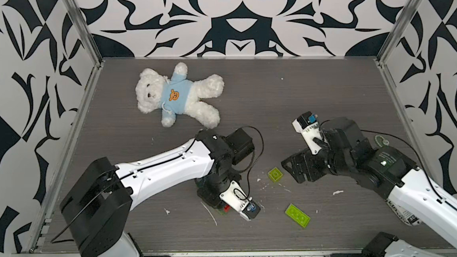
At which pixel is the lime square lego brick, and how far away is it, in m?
(275, 174), 0.902 m
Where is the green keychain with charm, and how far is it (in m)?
(380, 141), 0.998 m
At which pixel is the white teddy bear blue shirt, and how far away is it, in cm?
(172, 95), 101.0 cm
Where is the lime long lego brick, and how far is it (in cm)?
(295, 214), 84.2 cm
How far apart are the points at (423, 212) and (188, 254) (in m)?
0.564
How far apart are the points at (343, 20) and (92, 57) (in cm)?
100.3
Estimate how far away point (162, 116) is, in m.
1.015
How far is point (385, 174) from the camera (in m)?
0.515
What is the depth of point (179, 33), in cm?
117.2
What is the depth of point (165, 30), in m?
1.167
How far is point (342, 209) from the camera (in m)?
0.863
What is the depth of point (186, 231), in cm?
81.8
